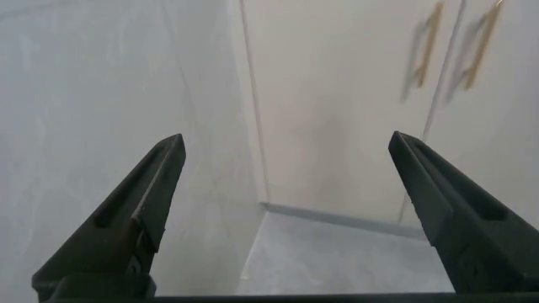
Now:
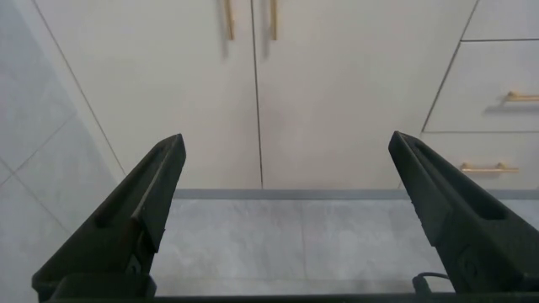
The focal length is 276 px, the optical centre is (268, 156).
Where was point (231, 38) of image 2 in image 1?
[419, 84]
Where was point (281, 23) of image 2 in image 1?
[477, 71]
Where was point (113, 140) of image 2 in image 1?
[269, 161]
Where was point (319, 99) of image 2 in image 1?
[495, 145]
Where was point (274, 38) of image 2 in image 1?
[467, 85]
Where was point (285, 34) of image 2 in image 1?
[478, 81]
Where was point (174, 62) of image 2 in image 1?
[351, 100]
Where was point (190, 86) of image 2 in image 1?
[359, 121]
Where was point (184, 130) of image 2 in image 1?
[337, 159]
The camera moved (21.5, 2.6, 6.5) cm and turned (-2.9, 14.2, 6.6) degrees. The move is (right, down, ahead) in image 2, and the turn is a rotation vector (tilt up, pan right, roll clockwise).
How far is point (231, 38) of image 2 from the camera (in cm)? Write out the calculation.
Match in image 1: (419, 84)
Lens distortion: small
With the camera's turn undone = (419, 84) rotated by (2.9, -14.2, -6.6) degrees = (332, 64)
Shift in x = 332 - 231 = 101 px
Pixels from centre = 332 - 268 = 64 px
Depth = (focal length · move right - pixels from centre · move ahead) / shift = (276 · 21.5 - 64 · 6.5) / 101 = (5934 - 416) / 101 = 5518 / 101 = 54.6 cm
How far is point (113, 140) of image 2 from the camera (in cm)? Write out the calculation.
Match in image 1: (269, 161)
Lens distortion: small
With the camera's turn undone = (269, 161) rotated by (2.9, -14.2, -6.6) degrees = (199, 151)
Shift in x = 199 - 113 = 86 px
Pixels from centre = 199 - 268 = -69 px
Depth = (focal length · move right - pixels from centre · move ahead) / shift = (276 · 21.5 - (-69) · 6.5) / 86 = (5934 - (-448.5)) / 86 = 6382.5 / 86 = 74.2 cm
